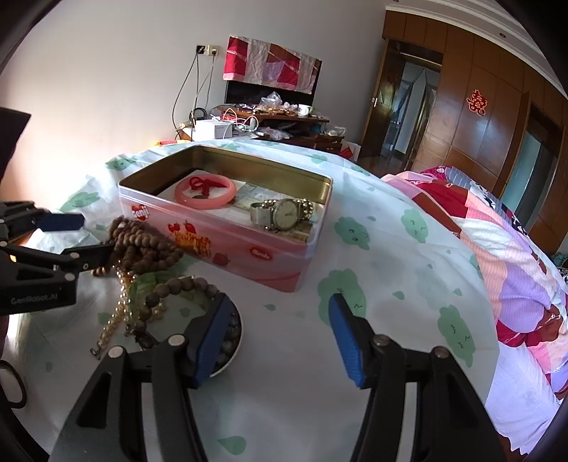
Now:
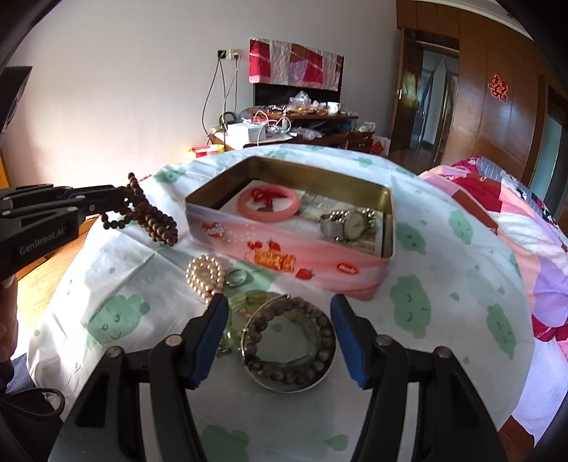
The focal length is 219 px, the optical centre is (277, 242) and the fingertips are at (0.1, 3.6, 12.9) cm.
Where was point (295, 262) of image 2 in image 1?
[210, 246]
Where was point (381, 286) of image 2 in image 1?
[303, 277]
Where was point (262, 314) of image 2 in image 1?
[155, 290]
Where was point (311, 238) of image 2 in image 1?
[237, 225]
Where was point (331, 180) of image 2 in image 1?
[274, 171]
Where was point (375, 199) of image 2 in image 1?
[316, 191]
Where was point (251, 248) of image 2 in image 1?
[171, 231]
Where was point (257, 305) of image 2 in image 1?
[162, 284]
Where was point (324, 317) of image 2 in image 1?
[231, 305]
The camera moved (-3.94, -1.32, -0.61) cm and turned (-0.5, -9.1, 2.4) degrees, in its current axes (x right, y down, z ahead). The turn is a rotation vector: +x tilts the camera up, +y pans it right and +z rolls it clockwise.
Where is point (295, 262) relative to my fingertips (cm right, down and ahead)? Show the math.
In image 1: (210, 246)
Lens distortion: small
Without the rotation = (210, 246) rotated by (0.5, 9.1, -2.4) degrees = (247, 246)
Parallax in x = 247 - 295 = -48 px
Pixels from centre = 247 - 277 = -30 px
Depth = (focal length * move right - pixels from centre * move ahead) / parallax = (219 * (-3.94) - (-30) * (-0.61)) / (-48) = (-862.86 - 18.3) / (-48) = -881.16 / (-48) = 18.4 cm
Right of the camera = (x - centre x) * depth / focal length = (295 - 277) * 18.4 / 219 = 1.5 cm
Down from the camera = (y - centre y) * depth / focal length = (262 - 242) * 18.4 / 219 = 1.7 cm
Offset = (right, down, depth) - fingertips = (1.5, 1.7, 18.4) - (0.1, 3.6, 12.9) = (1.4, -1.9, 5.5) cm
Between the fingers? no
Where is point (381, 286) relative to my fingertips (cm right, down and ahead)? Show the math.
In image 1: (303, 277)
Lens distortion: too large to triangulate
Depth by eye ≈ 18.0 cm
Right of the camera ≈ 9.5 cm
Down from the camera ≈ 4.0 cm
Offset = (right, down, depth) - fingertips = (9.5, 4.0, 18.0) - (0.1, 3.6, 12.9) = (9.4, 0.4, 5.1) cm
Between the fingers? no
